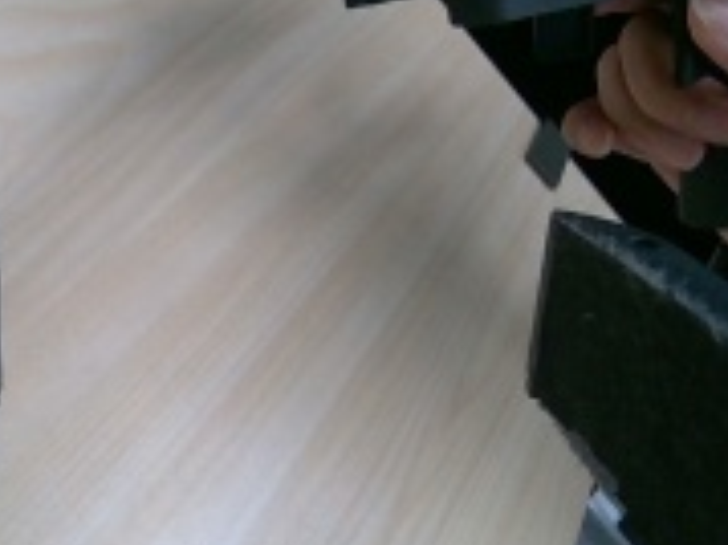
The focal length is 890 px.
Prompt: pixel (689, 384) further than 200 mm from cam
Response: no

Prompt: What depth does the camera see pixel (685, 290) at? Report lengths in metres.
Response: Somewhere near 0.075 m.

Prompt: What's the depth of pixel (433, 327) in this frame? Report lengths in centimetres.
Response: It's roughly 33.6 cm from the lens.

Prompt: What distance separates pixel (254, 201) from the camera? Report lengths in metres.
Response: Depth: 0.296 m.

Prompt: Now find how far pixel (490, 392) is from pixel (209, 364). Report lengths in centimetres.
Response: About 12.7 cm.

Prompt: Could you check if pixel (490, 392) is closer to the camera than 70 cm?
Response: yes

